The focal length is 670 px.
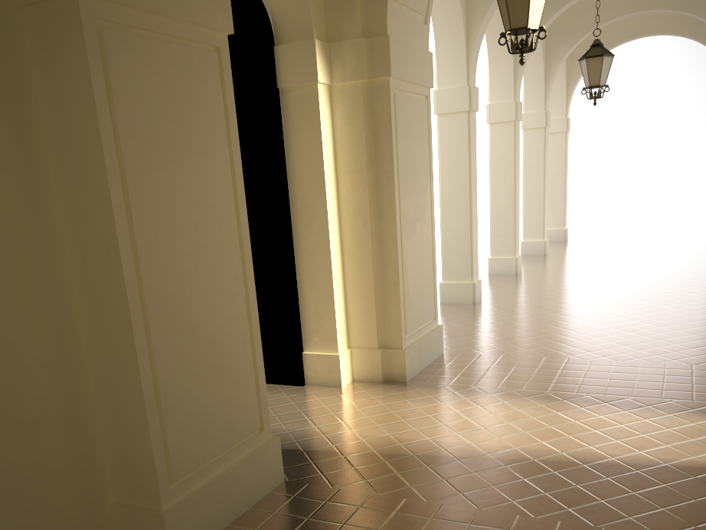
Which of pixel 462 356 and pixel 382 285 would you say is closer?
pixel 382 285

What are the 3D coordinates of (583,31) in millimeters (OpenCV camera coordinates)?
(6105, -6079, 19117)

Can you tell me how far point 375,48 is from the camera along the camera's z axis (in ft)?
26.2

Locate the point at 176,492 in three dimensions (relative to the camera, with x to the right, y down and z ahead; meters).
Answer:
(-1.23, 1.57, 4.48)

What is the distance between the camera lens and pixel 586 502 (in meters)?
4.92

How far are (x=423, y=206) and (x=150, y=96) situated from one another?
16.6 feet

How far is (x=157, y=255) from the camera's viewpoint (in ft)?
14.6

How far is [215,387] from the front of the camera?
493 cm

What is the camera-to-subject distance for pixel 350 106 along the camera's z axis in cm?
815

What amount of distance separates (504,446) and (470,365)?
2.86m

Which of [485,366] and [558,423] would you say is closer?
[558,423]

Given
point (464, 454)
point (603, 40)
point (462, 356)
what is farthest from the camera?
point (603, 40)

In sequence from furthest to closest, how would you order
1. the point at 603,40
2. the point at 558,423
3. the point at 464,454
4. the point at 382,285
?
the point at 603,40 → the point at 382,285 → the point at 558,423 → the point at 464,454

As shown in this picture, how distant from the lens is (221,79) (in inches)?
205

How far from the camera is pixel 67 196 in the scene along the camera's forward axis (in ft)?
14.0

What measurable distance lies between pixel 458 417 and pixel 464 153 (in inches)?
280

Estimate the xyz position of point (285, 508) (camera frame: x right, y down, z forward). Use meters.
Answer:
(-0.54, 1.94, 5.14)

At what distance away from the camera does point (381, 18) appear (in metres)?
7.97

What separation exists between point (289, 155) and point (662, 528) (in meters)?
5.69

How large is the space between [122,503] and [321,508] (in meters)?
1.53

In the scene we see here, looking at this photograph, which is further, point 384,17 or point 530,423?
point 384,17

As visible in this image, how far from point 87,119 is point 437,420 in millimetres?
4476

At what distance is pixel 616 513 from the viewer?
4.71 m
